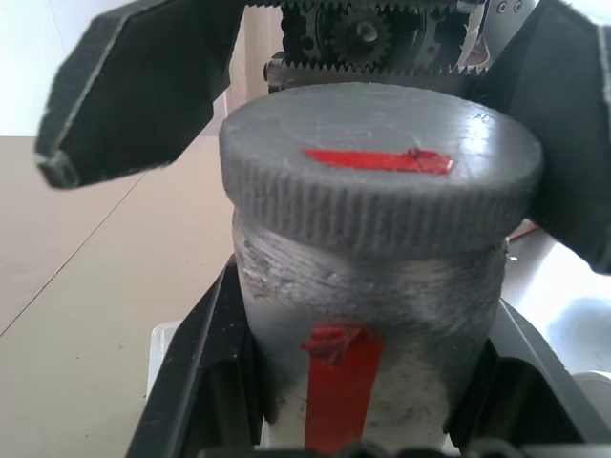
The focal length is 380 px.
Question: From the camera, how far is the spot at pixel column 428, row 400 in cm? Just the number.
Answer: 6.2

Question: Where in the image can you see a jar?
Answer: column 368, row 314

